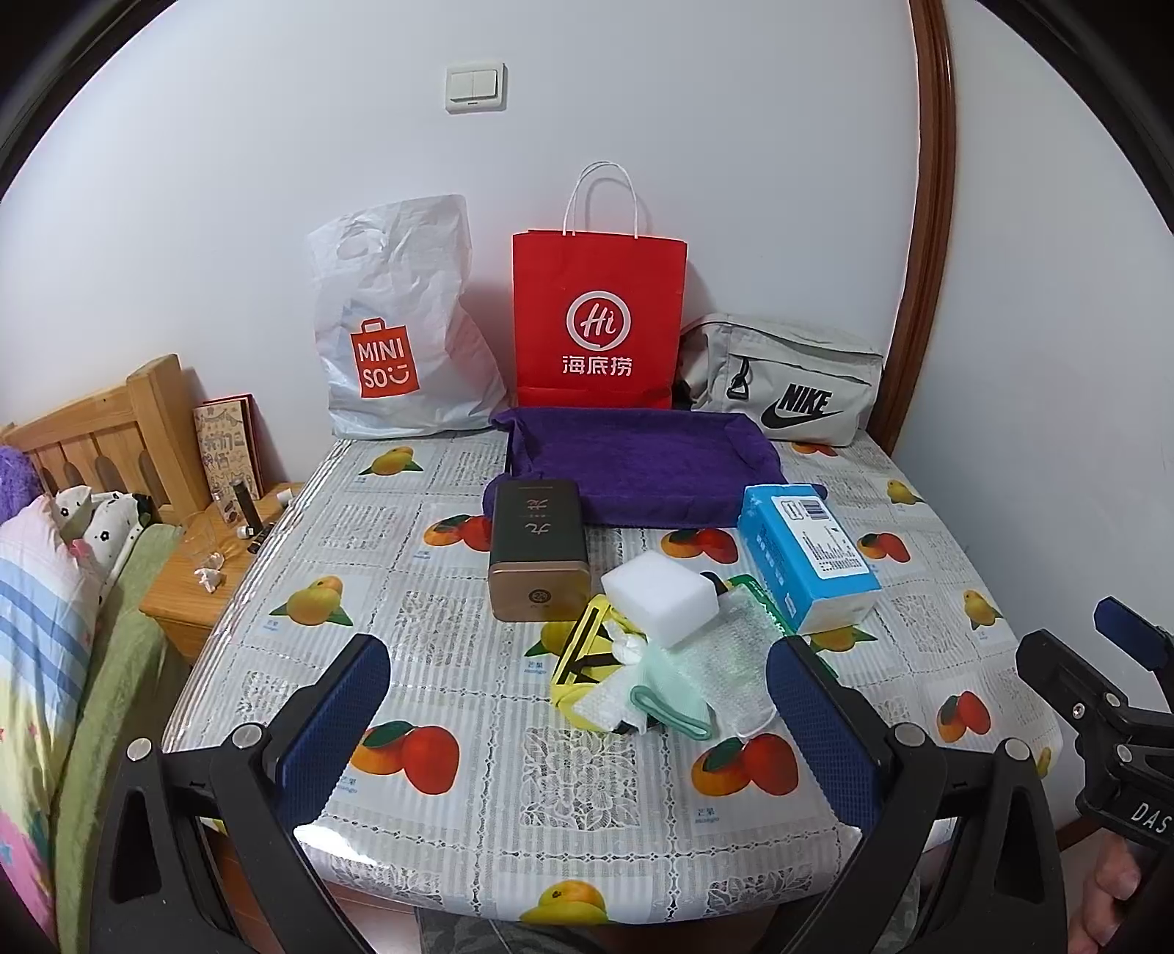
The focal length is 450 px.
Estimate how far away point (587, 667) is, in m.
0.33
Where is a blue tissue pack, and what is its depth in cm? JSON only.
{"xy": [808, 555], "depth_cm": 36.9}
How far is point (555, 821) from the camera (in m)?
0.24
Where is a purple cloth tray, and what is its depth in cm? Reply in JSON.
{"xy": [639, 459], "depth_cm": 58.1}
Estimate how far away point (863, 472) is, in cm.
60.9
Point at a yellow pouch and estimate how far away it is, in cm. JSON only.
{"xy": [588, 650], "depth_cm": 33.5}
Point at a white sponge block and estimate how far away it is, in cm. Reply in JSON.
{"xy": [661, 595], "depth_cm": 29.6}
